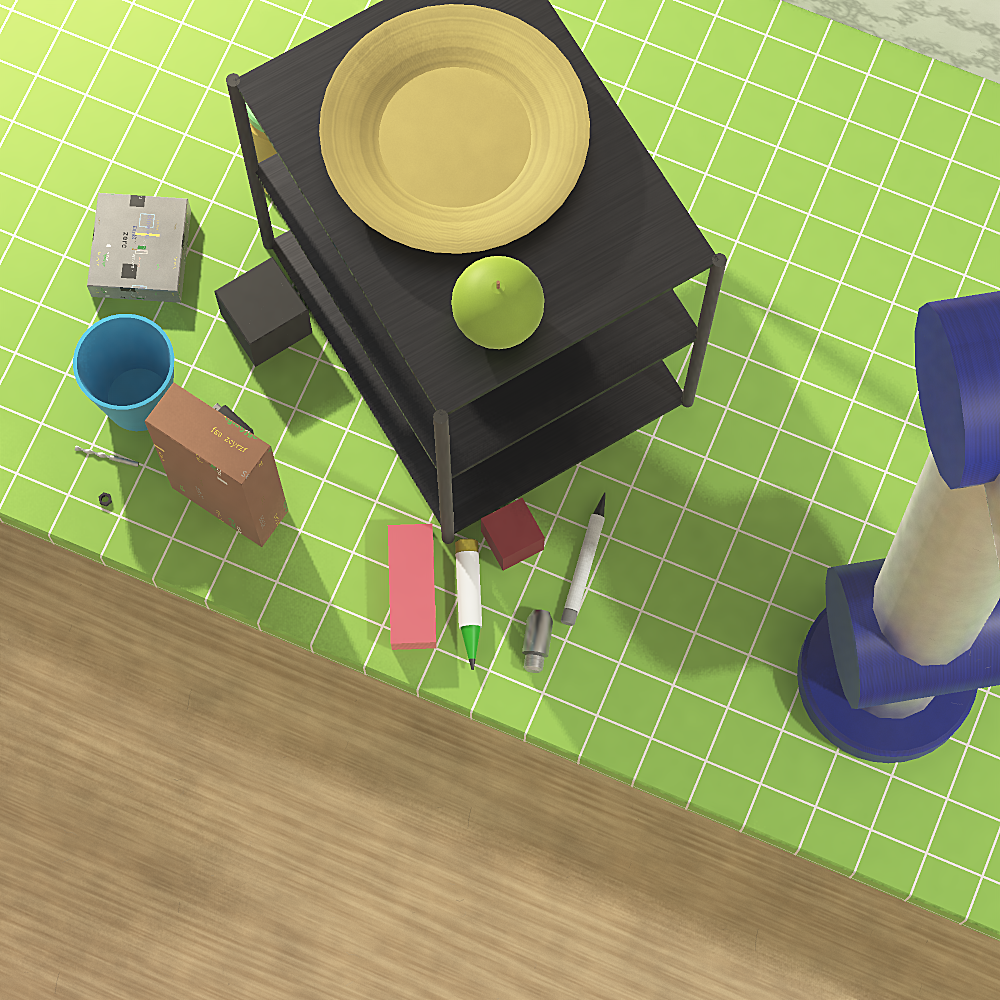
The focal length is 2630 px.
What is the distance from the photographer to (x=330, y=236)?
186.4 centimetres

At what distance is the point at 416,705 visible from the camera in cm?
274.9

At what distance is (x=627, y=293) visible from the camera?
185.3 centimetres

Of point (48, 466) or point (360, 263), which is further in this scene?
point (48, 466)

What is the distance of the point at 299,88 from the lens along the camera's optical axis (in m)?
1.895

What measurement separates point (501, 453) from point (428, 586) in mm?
131

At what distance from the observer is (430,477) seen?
2142mm

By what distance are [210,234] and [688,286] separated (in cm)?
40.3

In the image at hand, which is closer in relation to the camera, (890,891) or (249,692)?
(890,891)

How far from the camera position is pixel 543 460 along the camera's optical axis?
7.041ft

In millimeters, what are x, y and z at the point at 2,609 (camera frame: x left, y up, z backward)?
(525, -116, -2776)

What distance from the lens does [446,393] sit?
1.832m

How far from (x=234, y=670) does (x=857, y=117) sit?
93.0 centimetres

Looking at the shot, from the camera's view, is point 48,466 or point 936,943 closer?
point 48,466

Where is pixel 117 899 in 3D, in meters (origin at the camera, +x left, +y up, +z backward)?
(0.392, -0.409, -2.692)

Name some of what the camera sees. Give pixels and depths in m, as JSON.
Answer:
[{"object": "plate", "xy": [454, 128], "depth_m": 1.883}, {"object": "marker", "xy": [584, 564], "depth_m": 2.116}]

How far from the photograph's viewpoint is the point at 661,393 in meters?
2.162

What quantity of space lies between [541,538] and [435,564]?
94mm
